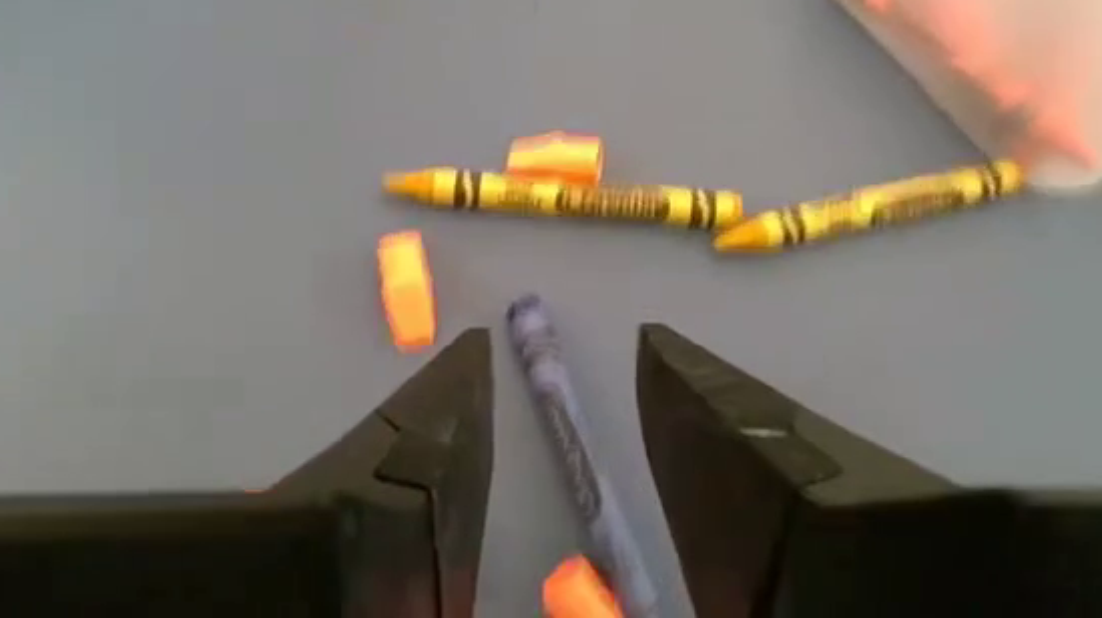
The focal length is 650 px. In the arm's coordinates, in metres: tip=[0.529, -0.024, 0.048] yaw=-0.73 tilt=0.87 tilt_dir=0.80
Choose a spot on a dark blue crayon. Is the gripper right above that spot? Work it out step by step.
Dark blue crayon: pixel (551, 406)
Where the gripper would land: (538, 431)
Gap right in the picture ≈ 0.002 m
Gap up in the picture ≈ 0.005 m
Picture right, in the arm's axes = (cos(yaw), sin(yaw)) = (cos(-0.73), sin(-0.73)) = (0.745, -0.667)
Picture up, in the arm's axes = (-sin(yaw), cos(yaw)) = (0.667, 0.745)
Move = gap right * picture right + gap up * picture up = 0.002 * (0.745, -0.667) + 0.005 * (0.667, 0.745) = (0.005, 0.002) m
New position = tip + move = (0.529, -0.024) + (0.005, 0.002) = (0.534, -0.022) m
Length of the move = sqrt(0.005^2 + 0.002^2) = 0.005 m
Lined up (within 0.02 m)? 0.005 < 0.02, so yes
